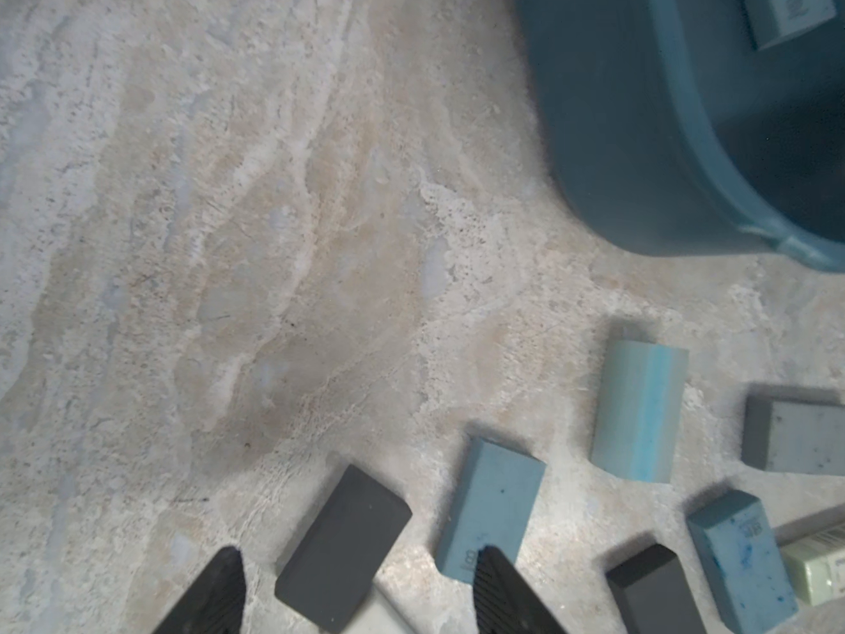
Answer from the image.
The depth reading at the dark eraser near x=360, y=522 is 14 cm.
